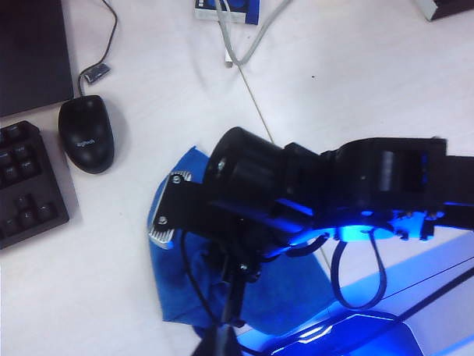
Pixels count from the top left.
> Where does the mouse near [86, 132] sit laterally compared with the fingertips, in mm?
207 to the left
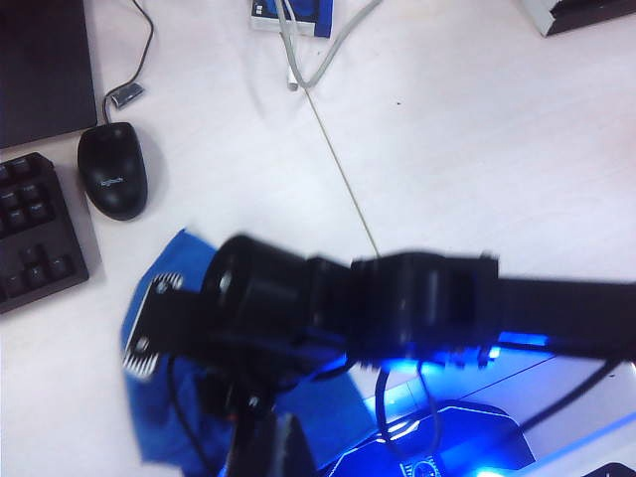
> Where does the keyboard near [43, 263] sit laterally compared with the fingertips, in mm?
258 to the left
